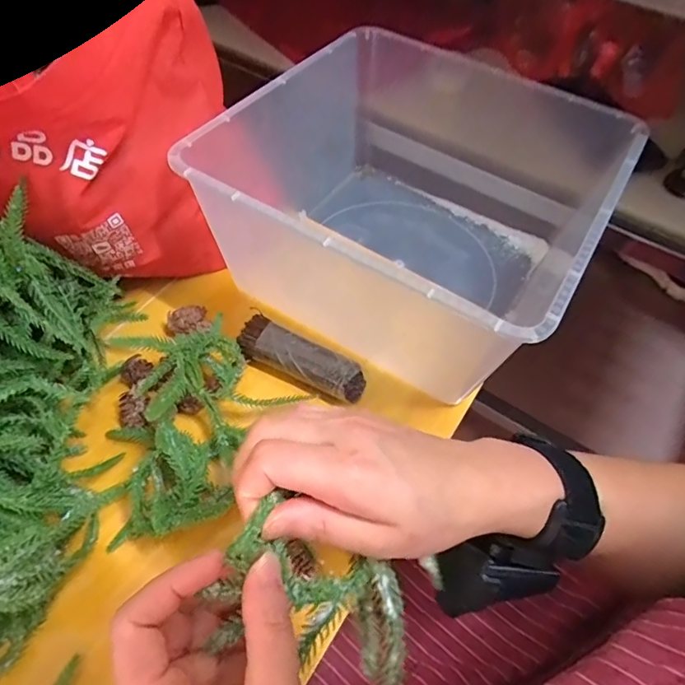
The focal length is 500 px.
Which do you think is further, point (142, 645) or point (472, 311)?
point (472, 311)

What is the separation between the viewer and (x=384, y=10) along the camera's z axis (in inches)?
26.31

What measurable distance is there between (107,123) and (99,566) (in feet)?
0.995

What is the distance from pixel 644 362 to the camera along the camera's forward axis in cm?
107.0

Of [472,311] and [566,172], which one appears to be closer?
[472,311]

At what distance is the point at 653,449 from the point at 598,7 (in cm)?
88.0

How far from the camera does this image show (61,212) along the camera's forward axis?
1.120ft

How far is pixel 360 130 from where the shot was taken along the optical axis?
0.589m

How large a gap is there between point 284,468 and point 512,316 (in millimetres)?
343

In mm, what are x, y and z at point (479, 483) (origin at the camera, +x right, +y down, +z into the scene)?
(65, 67, 236)

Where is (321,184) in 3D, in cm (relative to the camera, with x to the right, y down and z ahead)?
(-2.3, -17.7, 55.7)

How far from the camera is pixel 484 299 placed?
494 mm

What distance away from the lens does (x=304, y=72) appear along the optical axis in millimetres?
460

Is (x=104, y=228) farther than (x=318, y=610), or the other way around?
(x=104, y=228)

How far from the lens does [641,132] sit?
415 mm

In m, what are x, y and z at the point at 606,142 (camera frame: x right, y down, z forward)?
(0.237, -0.180, 0.448)

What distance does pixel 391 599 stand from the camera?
23.3 cm

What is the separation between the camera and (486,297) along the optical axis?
0.495 m

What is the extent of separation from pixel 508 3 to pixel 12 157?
60.4cm

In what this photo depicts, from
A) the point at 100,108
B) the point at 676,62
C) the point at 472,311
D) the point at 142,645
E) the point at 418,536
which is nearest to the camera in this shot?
the point at 142,645

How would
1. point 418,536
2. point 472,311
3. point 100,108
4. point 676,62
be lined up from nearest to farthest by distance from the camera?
point 418,536
point 472,311
point 100,108
point 676,62

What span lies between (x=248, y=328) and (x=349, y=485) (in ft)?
0.794

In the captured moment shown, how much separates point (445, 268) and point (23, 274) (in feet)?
1.225
